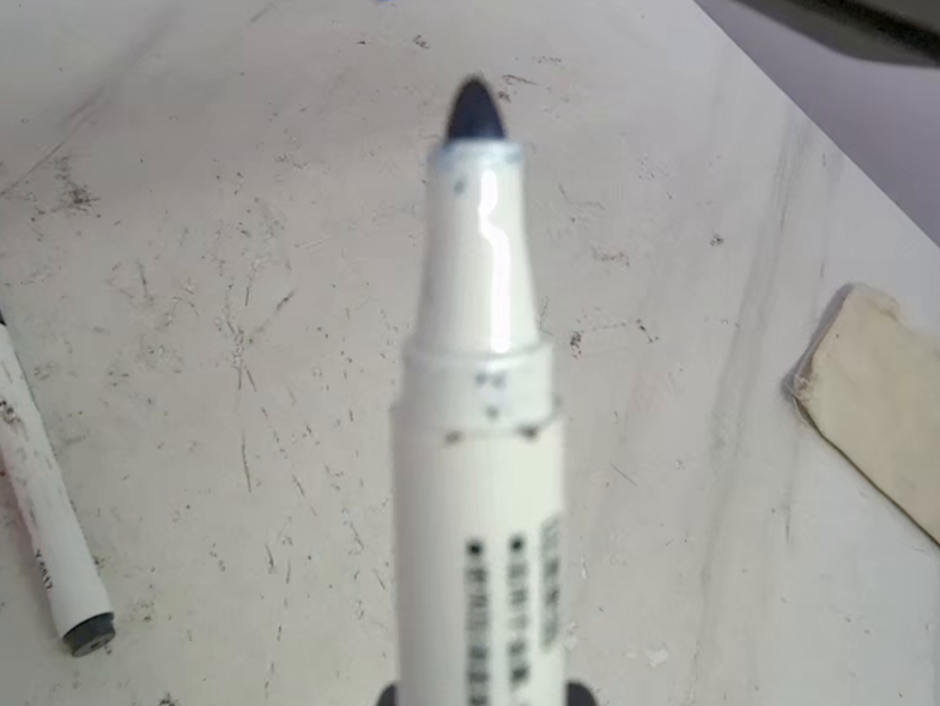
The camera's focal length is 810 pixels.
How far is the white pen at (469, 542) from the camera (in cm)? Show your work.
Physical span ≈ 1.2 cm
Endpoints: (396, 543), (562, 541)
Apparent span = √((562 − 396)² + (543 − 541)²) = 166 px
Depth = focal length × physical span ÷ apparent span = 810 × 1.2 ÷ 166 = 5.9 cm
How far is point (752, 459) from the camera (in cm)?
37.7
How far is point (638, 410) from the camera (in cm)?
36.8
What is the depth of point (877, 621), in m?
0.351
